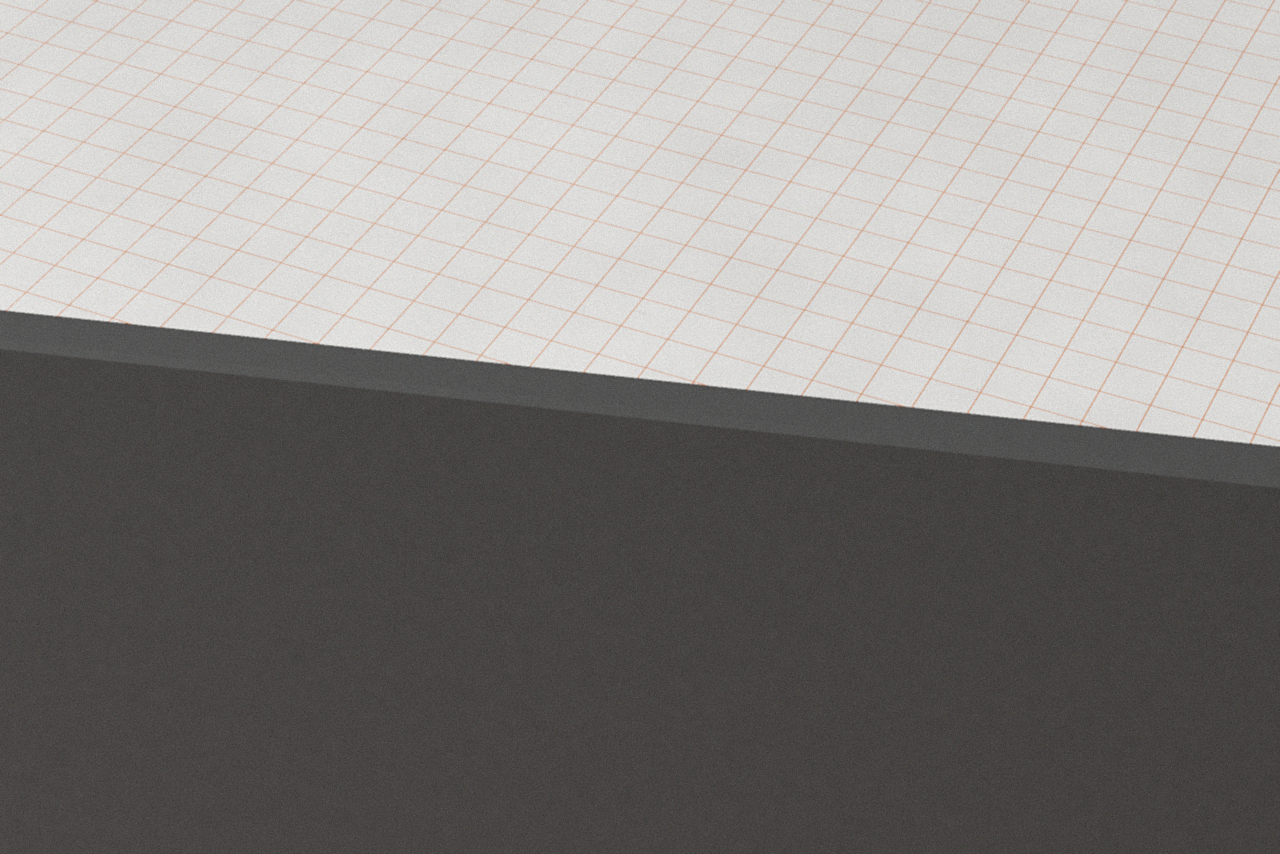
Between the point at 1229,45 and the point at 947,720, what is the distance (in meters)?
0.513

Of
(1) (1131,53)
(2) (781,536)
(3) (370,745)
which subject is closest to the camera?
(2) (781,536)

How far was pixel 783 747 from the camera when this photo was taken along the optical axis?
0.457m

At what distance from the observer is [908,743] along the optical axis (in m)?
0.451

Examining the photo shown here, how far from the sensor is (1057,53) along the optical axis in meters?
0.909

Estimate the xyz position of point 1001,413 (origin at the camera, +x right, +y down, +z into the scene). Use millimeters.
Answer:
(94, -4, 769)

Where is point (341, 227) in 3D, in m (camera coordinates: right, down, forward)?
(-0.084, -0.056, 0.835)

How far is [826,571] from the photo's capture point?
1.400 ft

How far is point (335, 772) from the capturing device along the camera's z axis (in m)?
0.481

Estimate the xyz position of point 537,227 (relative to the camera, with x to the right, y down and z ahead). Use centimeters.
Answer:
(-2.9, -5.6, 83.5)

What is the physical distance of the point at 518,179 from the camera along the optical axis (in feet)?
2.802

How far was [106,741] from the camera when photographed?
486 millimetres

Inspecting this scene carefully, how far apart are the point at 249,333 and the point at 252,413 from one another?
1.233 feet

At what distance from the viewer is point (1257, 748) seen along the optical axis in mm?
438

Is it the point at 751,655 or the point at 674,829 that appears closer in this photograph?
the point at 751,655

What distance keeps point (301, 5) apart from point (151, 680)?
1.612 ft

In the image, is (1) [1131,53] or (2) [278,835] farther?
(1) [1131,53]

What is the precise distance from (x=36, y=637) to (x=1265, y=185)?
48.3cm

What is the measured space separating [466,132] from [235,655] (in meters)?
0.428

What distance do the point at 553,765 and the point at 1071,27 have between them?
0.507 meters

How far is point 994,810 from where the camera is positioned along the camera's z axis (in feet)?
1.504

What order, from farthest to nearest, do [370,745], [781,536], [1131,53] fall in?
[1131,53]
[370,745]
[781,536]
